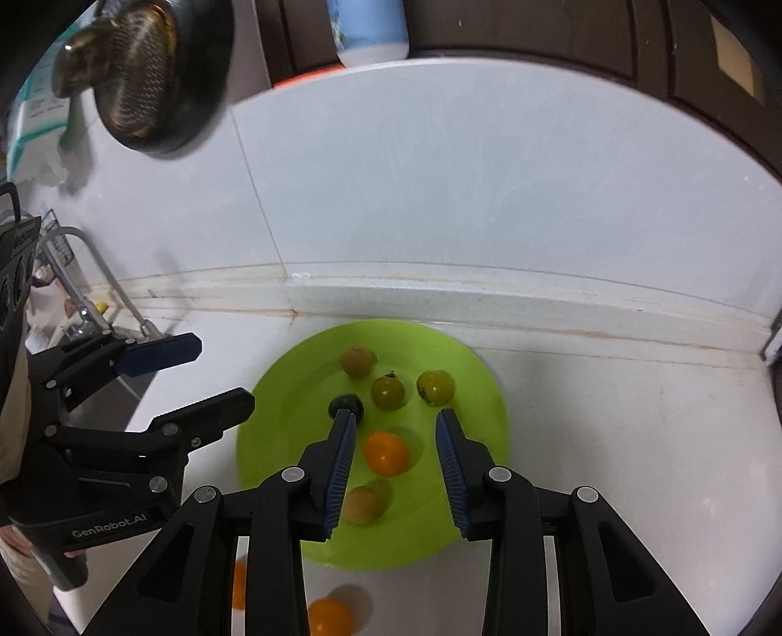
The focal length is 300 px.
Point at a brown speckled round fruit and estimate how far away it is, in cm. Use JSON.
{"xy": [357, 358], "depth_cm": 25.6}
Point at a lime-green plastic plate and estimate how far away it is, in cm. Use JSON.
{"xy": [294, 394], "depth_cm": 25.3}
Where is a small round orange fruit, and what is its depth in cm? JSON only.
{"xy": [386, 453], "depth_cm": 19.1}
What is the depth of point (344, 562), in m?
0.15
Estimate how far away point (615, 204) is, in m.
0.18
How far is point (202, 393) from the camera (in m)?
0.28
